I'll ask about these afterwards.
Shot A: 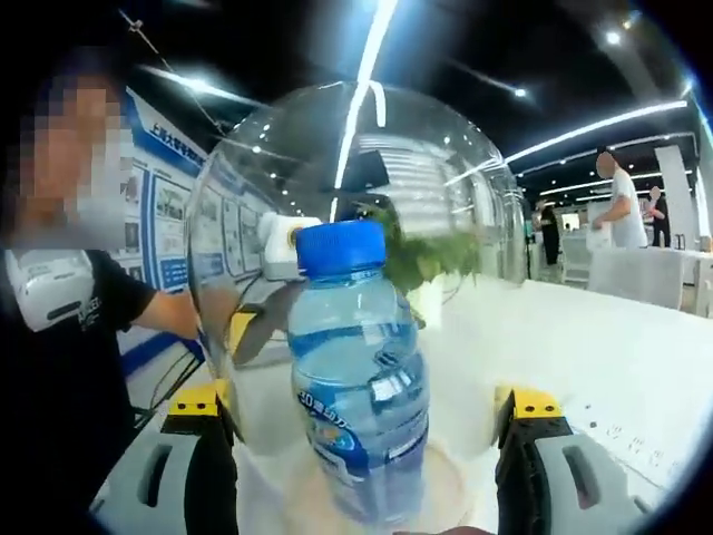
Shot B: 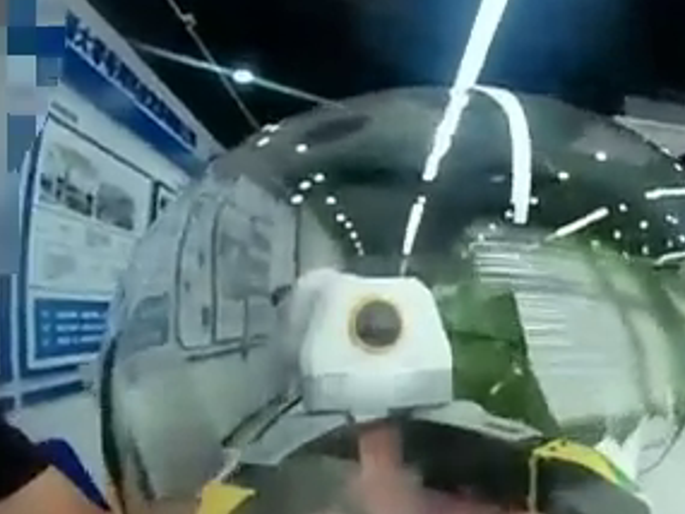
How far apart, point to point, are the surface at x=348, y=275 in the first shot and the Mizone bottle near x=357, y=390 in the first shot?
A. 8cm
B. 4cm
B.
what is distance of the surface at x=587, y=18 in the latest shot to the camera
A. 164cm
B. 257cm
B.
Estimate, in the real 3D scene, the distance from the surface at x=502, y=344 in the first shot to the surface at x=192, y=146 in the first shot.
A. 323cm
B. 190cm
A.
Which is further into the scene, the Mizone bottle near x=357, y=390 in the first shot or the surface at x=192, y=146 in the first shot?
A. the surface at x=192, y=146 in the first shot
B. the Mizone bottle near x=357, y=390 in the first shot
A.
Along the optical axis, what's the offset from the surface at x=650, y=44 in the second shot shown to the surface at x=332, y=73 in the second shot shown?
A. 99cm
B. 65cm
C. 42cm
A.
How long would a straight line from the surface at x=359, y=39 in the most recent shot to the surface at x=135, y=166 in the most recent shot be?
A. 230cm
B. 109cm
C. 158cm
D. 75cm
C.
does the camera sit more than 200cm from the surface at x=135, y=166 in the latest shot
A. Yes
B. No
A.
